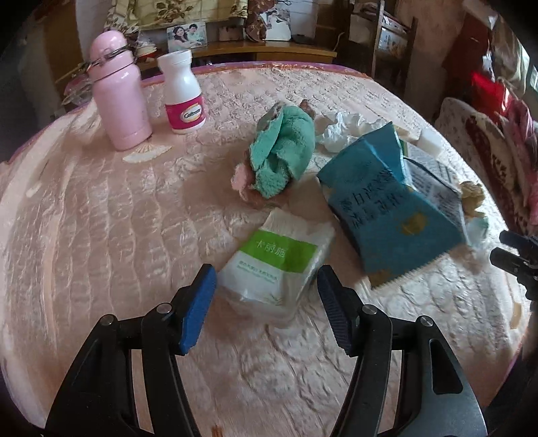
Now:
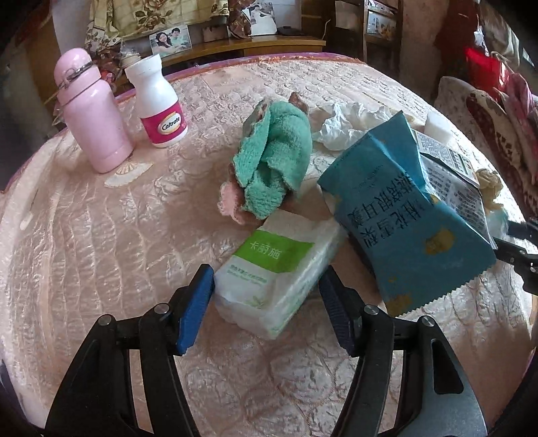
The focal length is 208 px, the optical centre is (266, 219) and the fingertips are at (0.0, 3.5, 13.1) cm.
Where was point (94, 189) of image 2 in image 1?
[112, 164]
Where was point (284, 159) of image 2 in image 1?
[290, 153]
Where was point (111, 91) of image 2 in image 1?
[140, 76]
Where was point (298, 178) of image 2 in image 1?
[300, 170]
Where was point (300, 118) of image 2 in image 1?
[307, 121]
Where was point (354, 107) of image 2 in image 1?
[354, 117]
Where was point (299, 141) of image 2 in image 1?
[304, 140]
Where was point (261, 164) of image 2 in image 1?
[271, 155]
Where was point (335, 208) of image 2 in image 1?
[329, 196]
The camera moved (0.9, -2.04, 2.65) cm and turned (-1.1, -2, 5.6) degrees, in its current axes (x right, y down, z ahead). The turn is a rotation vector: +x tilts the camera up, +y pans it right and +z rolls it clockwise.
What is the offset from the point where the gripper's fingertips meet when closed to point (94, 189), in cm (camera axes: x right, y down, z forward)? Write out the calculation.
Same point in image 1: (112, 164)
Lens distortion: too large to triangulate
Estimated depth ≈ 18.3 cm
Right of the camera ≈ -20.5 cm
Down from the camera ≈ -3.6 cm
From the fingertips = (right, down, depth) - fingertips = (-20.5, -3.6, 18.3) - (0.0, 3.5, 13.1) = (-20.5, -7.1, 5.2) cm
Is that point where the fingertips would close? no
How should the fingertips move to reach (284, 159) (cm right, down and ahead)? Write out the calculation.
Same point in image 1: (290, 153)
Lens distortion: too large to triangulate
Estimated depth ≈ 13.9 cm
Right of the camera ≈ 1.3 cm
Down from the camera ≈ -4.2 cm
From the fingertips = (right, down, depth) - fingertips = (1.3, -4.2, 13.9) - (0.0, 3.5, 13.1) = (1.3, -7.7, 0.8) cm
Is that point where the fingertips would close? no
